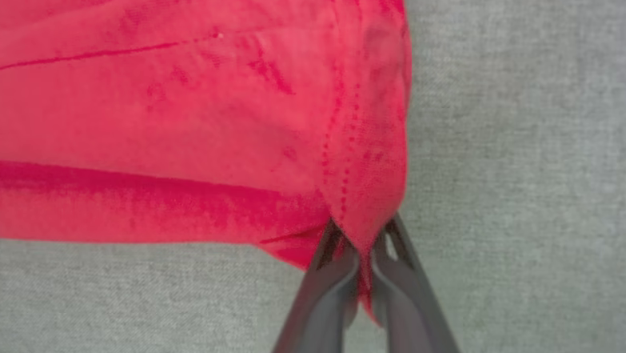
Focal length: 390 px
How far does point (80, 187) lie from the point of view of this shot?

5.1 inches

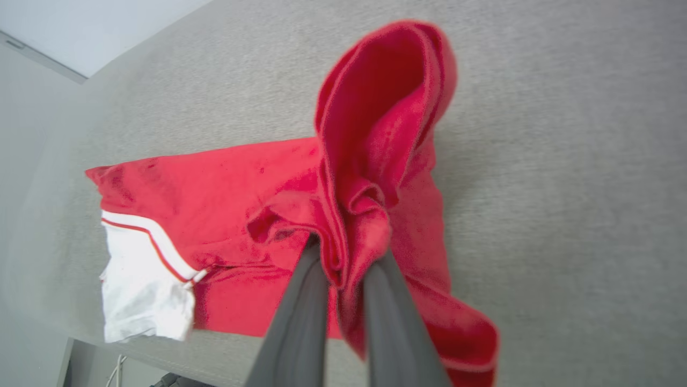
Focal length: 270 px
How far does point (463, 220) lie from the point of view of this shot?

6.1 inches

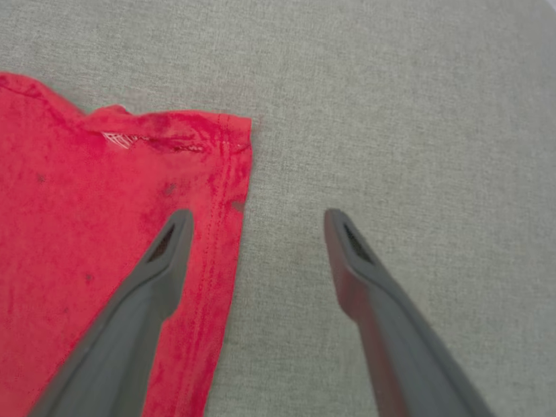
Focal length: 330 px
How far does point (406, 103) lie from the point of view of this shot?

8.8 inches

